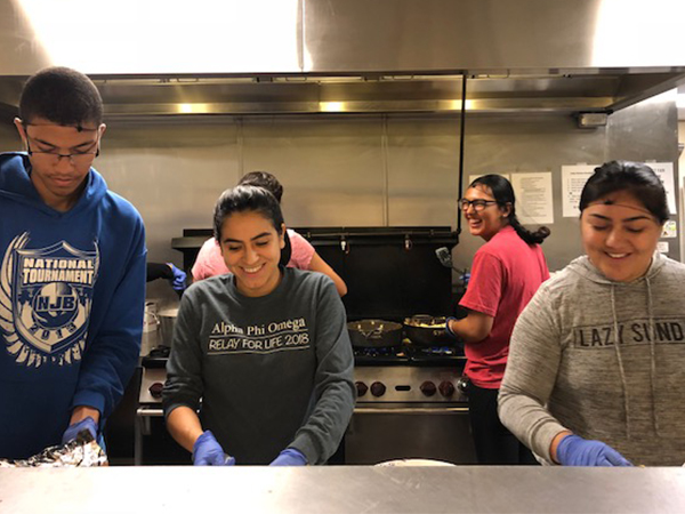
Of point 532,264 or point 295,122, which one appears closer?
point 532,264

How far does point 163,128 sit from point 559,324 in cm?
251

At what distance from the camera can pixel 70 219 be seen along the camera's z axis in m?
1.12

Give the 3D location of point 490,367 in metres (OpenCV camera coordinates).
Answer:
(0.56, 0.42, 1.91)

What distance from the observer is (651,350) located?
3.46 ft

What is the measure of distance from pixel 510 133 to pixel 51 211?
97.9 inches

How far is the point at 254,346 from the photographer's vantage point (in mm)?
1174

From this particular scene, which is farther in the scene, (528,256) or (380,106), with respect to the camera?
(380,106)

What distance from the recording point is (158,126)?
287 cm

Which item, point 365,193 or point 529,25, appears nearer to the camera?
point 529,25

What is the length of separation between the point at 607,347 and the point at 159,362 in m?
1.79

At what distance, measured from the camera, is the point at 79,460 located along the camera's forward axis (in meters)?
0.87

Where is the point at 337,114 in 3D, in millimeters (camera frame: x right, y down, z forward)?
(-30, -809, 2820)

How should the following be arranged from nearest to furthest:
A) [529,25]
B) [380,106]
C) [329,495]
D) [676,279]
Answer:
[329,495] → [676,279] → [529,25] → [380,106]

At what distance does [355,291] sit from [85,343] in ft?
5.66

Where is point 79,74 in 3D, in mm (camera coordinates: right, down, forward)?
(-539, -373, 1000)

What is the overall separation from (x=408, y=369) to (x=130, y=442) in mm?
1287

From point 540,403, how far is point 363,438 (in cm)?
132

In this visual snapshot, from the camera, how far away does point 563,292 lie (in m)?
1.11

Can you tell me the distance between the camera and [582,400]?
108cm

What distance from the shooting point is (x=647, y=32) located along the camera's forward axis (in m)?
1.71

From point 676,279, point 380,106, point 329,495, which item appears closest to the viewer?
point 329,495

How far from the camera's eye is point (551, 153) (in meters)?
2.88
